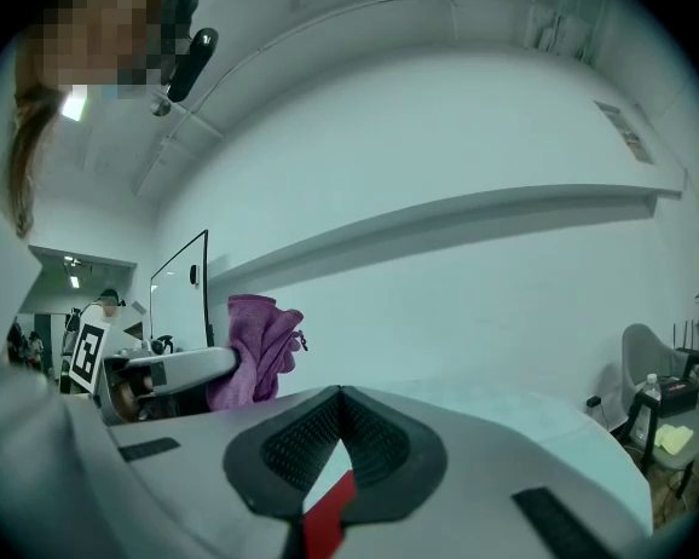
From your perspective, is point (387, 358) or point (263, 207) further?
point (263, 207)

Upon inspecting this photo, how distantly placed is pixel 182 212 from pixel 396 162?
201.7 centimetres

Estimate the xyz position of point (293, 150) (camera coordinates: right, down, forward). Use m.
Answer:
(-0.329, -0.775, 0.951)

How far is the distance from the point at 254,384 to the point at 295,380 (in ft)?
3.093

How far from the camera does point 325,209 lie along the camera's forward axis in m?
0.800

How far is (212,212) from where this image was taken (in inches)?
45.53

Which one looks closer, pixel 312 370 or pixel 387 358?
pixel 387 358

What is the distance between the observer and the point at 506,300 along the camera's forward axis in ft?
2.067

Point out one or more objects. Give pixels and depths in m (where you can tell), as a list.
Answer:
- red book (323,524)
- cloth (254,347): 0.131 m

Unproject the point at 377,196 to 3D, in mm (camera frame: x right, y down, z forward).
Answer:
(119, -346, 728)

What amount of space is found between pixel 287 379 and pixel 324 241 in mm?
790

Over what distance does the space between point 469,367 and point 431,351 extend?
0.604ft

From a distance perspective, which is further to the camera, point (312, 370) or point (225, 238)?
point (225, 238)

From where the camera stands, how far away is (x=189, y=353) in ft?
0.354

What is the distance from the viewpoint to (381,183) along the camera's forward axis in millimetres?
732

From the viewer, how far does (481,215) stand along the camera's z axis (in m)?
0.707

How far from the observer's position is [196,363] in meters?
0.107

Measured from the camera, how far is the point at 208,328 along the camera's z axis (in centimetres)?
78.1
